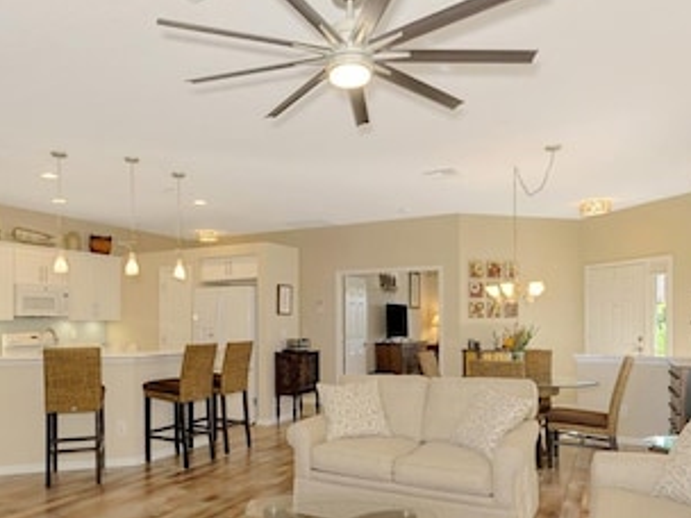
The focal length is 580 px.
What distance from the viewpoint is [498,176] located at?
5.83 m

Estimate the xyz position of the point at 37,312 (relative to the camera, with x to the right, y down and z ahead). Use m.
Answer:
(-3.66, 0.64, 6.42)

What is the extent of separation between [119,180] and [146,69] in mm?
2600

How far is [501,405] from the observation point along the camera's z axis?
356 centimetres

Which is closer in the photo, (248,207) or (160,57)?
(160,57)

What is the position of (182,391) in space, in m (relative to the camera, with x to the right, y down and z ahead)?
(-1.42, 1.16, 4.77)

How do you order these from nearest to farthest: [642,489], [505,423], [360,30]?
[360,30]
[642,489]
[505,423]

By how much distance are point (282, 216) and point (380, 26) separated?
4800mm

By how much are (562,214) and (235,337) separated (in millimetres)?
4491

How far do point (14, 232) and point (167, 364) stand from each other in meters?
2.69

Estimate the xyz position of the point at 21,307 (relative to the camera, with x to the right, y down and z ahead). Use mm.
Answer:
(-3756, 572, 6257)

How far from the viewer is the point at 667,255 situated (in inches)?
274

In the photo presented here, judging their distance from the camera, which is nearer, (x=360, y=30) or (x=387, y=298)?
(x=360, y=30)

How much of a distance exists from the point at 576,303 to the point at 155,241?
6.08 m

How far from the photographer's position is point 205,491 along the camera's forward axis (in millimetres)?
4125

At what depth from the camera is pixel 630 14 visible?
2941 mm

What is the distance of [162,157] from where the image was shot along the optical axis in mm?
4883

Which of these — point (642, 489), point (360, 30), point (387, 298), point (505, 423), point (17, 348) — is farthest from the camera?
point (387, 298)

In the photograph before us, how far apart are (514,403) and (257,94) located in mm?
2475

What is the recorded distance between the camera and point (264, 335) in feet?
24.3

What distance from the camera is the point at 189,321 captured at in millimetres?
7756

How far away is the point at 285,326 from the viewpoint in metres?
7.85

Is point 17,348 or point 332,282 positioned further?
point 332,282
